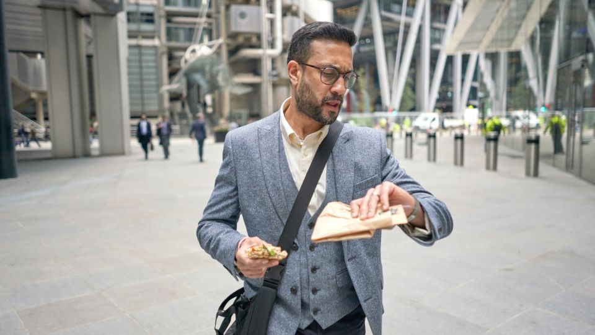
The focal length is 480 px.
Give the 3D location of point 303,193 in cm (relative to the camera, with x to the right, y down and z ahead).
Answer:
(2, 9, 163)

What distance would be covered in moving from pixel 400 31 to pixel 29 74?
3640 cm

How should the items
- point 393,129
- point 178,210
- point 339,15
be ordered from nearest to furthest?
point 178,210
point 393,129
point 339,15

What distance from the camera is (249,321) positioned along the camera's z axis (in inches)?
65.7

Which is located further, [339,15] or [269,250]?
[339,15]

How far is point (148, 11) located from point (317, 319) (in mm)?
53419

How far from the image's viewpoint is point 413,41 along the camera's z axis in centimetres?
5359

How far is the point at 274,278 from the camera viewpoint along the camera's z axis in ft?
5.43

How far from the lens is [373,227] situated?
1243mm

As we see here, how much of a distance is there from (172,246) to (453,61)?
65.5 meters

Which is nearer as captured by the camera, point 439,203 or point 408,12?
point 439,203

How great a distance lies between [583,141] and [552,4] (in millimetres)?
5412

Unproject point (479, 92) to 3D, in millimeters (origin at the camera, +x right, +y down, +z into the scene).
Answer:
(10081, -4173, 26625)

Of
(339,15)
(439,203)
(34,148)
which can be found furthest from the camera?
(339,15)

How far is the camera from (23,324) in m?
3.51

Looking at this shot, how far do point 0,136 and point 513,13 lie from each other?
1772cm

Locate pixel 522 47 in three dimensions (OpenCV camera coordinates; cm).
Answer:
(928, -494, 1978)

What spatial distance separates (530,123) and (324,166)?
18567 mm

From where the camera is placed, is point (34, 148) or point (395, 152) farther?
point (34, 148)

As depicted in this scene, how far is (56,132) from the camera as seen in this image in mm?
18562

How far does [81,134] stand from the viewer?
19.1 meters

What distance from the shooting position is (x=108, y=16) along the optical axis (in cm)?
1892

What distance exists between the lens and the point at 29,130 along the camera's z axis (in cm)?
3036
